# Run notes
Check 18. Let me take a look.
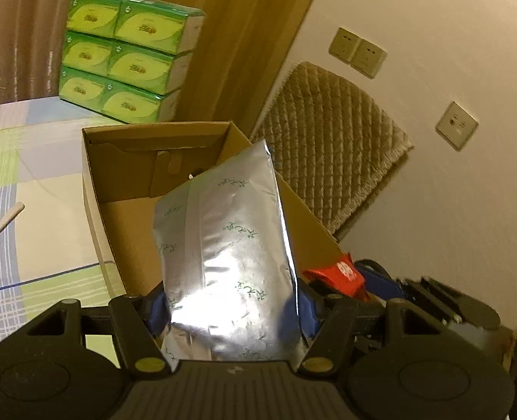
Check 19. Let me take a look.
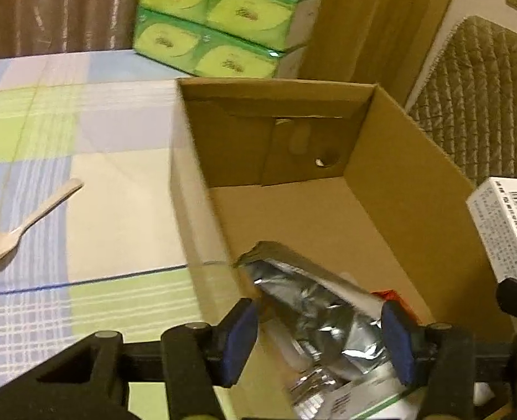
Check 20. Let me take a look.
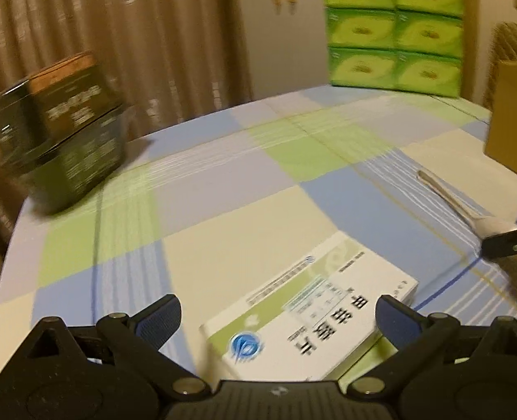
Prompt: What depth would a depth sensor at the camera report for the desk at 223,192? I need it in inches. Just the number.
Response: 12.3

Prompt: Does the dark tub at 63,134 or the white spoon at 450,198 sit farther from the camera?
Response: dark tub

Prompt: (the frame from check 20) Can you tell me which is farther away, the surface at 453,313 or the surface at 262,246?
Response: surface at 262,246

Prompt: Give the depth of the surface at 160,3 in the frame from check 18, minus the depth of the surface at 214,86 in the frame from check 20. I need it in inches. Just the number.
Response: -35.6

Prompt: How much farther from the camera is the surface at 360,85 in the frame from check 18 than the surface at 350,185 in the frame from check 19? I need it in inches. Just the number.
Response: 8.5

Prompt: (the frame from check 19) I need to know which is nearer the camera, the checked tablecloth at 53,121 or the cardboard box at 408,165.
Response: cardboard box

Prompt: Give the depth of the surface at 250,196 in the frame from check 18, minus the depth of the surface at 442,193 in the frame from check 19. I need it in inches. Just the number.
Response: -7.5

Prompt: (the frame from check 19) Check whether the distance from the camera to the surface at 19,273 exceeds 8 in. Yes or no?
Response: yes

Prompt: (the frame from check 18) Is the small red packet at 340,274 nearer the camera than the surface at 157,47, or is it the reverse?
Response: small red packet at 340,274

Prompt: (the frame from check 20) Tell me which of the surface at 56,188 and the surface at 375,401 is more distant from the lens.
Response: surface at 56,188

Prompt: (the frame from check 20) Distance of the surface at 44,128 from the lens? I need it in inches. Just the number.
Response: 10.7

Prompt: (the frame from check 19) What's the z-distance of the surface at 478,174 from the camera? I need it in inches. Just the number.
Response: 27.9

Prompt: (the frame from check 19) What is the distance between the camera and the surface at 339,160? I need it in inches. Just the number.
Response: 18.4

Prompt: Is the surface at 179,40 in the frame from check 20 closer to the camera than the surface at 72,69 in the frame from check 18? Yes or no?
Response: no

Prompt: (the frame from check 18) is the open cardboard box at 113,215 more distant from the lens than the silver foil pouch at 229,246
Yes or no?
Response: yes

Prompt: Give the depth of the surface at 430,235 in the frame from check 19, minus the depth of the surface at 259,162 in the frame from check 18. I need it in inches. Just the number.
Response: 7.8

